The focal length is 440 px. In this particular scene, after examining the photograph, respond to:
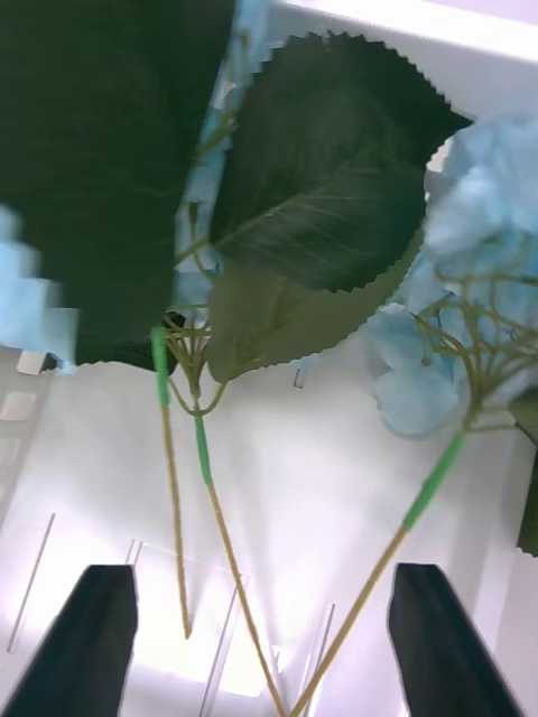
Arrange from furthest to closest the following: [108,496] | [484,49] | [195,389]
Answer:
1. [108,496]
2. [195,389]
3. [484,49]

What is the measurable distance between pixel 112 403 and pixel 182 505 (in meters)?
0.07

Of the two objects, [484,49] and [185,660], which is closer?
[484,49]

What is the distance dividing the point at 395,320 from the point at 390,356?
0.063 ft

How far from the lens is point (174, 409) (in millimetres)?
242

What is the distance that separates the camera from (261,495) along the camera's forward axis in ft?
0.77

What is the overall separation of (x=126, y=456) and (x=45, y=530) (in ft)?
0.19

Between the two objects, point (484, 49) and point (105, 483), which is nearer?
point (484, 49)

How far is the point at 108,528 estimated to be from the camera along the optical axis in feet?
0.77

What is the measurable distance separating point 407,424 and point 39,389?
19.7cm

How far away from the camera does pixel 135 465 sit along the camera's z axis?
0.782ft

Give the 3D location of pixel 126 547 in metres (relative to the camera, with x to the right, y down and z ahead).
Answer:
(-0.075, 0.101, 0.233)

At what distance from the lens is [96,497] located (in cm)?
23.6

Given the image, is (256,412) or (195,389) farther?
(256,412)

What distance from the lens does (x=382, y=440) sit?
23.6cm

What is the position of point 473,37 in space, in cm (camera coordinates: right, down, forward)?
(6.8, -10.5, 14.2)

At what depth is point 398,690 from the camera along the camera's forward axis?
0.721 feet

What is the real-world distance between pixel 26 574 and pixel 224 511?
4.36 inches

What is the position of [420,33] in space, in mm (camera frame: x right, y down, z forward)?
(51, -108, 143)

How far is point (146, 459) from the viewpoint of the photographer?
9.40 inches

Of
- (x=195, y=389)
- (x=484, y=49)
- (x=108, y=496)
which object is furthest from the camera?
(x=108, y=496)

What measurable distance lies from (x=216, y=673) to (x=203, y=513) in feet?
0.27

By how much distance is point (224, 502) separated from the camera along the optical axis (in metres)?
0.23
